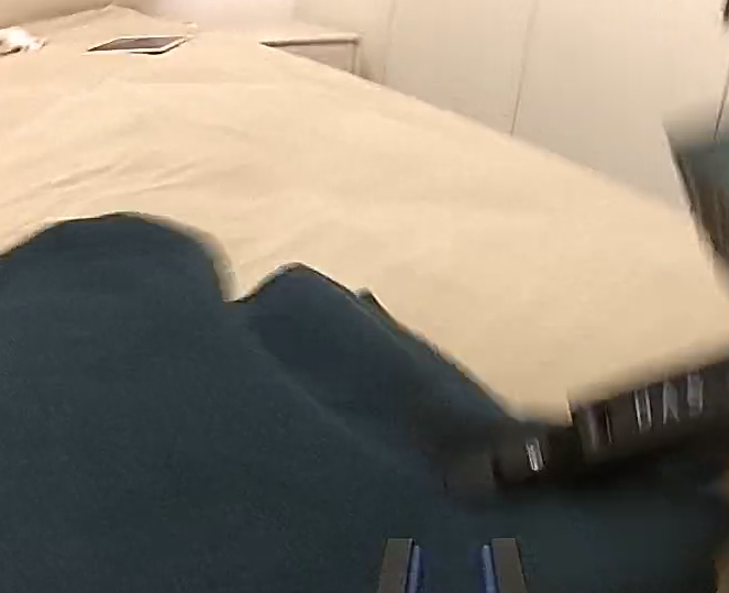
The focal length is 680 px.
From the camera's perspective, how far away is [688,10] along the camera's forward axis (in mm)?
1135

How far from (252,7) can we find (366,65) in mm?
456

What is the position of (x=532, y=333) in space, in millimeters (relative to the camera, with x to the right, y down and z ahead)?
(90, 19, 363)

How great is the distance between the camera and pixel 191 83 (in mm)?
853

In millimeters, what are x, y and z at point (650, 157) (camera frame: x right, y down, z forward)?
(562, -293, 1277)

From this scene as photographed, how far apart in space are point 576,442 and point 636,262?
0.297m

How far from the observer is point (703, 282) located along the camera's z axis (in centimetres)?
45.0

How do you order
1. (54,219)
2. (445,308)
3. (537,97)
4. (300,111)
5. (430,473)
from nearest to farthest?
1. (430,473)
2. (445,308)
3. (54,219)
4. (300,111)
5. (537,97)

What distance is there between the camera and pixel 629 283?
0.435 meters

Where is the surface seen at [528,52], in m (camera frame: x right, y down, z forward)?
(0.347, -0.553, 1.435)

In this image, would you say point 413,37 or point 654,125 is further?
point 413,37

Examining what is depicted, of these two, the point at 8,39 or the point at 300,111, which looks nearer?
the point at 300,111

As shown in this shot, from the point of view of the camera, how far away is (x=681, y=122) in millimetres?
1207

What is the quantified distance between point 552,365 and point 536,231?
180mm

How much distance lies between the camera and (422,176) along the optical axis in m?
0.580

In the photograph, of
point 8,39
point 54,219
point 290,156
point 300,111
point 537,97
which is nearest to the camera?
point 54,219

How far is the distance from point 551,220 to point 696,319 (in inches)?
6.05

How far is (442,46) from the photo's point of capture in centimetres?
161.1

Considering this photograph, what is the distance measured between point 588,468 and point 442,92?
154.7cm

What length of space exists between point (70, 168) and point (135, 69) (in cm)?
43.8

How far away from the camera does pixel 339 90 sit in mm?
851

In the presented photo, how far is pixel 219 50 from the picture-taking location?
1084 mm

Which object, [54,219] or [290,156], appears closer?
[54,219]
